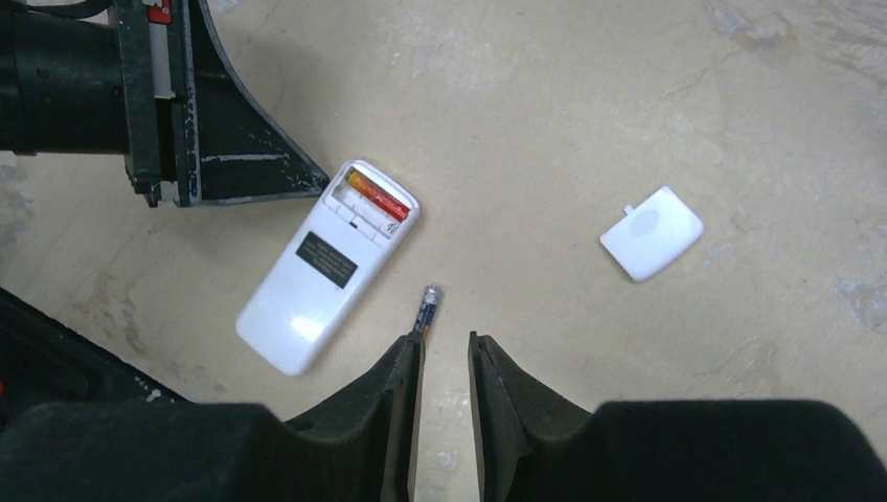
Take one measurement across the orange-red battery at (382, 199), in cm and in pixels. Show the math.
Actual size: about 4.4 cm
Opposite edges: (348, 174), (406, 217)
Size in the image = sqrt((406 - 348)^2 + (217 - 174)^2) = 72 px
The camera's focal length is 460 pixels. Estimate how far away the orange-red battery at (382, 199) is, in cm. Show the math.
Depth = focal length * actual size / size in the image = 460 * 4.4 / 72 = 28.1 cm
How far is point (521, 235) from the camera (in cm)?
27.0
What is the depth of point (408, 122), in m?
0.279
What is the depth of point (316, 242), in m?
0.269
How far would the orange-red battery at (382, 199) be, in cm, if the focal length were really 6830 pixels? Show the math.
Depth = focal length * actual size / size in the image = 6830 * 4.4 / 72 = 417.4 cm
